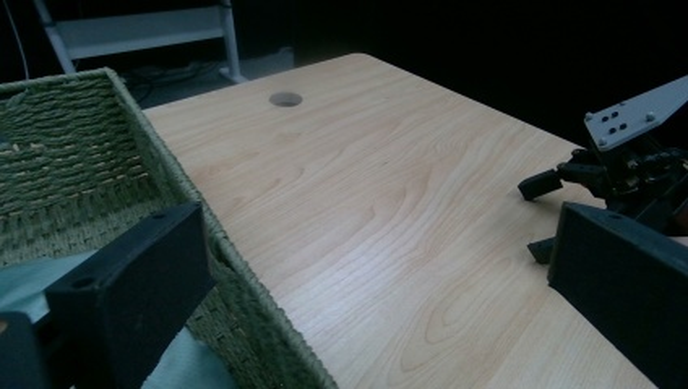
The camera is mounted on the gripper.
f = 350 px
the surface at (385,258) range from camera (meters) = 0.32
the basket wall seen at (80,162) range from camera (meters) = 0.32
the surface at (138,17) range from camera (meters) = 1.55
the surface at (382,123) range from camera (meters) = 0.50
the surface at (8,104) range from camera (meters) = 0.27
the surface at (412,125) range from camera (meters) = 0.50
